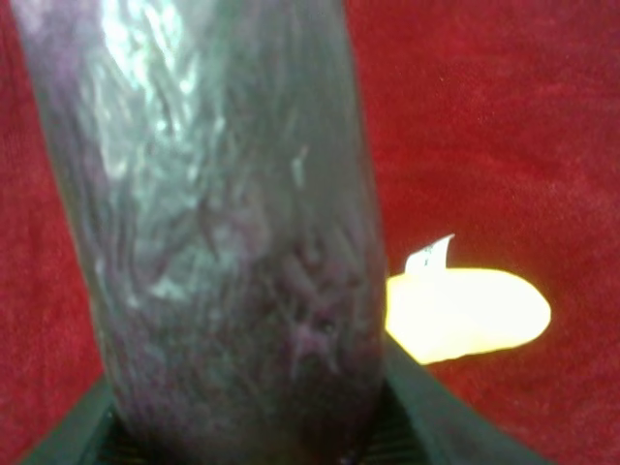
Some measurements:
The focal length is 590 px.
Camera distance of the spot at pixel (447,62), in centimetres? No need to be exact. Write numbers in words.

Thirty-seven centimetres

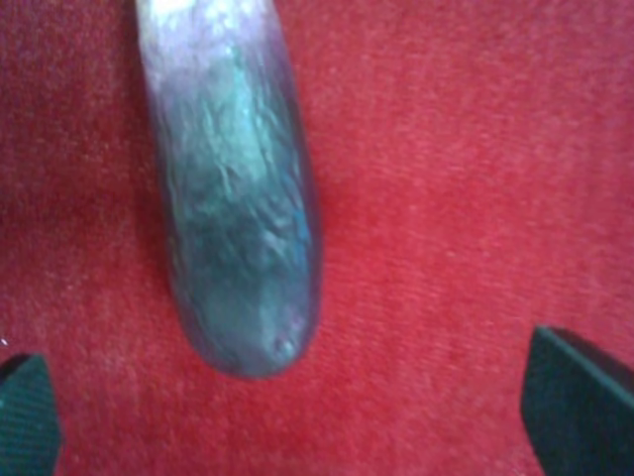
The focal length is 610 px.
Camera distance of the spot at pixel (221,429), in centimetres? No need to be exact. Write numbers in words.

Twenty centimetres

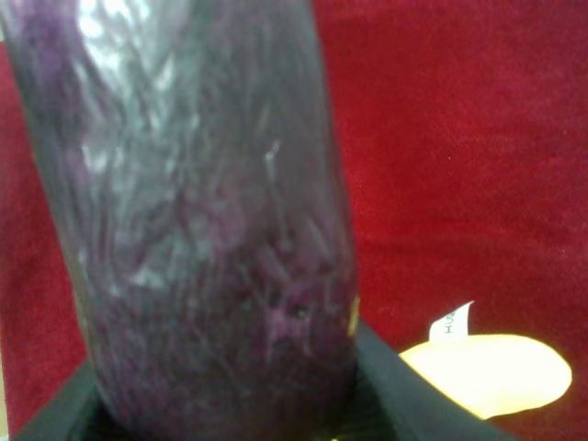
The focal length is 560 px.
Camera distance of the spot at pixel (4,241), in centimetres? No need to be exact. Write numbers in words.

Forty-two centimetres

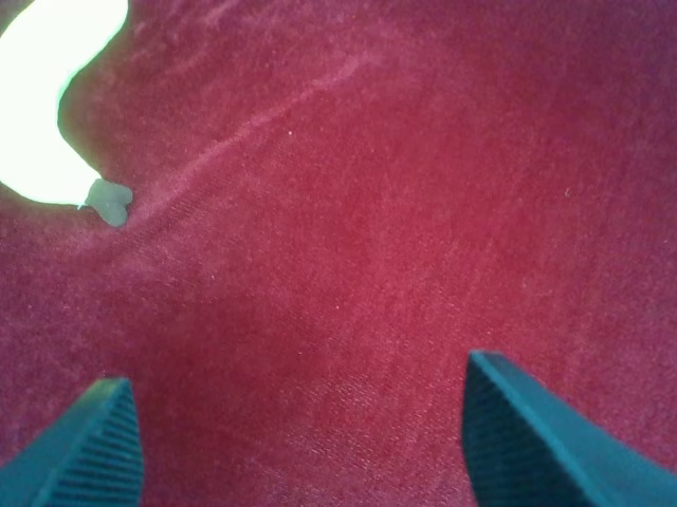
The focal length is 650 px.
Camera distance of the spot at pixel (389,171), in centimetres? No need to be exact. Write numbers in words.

Forty centimetres

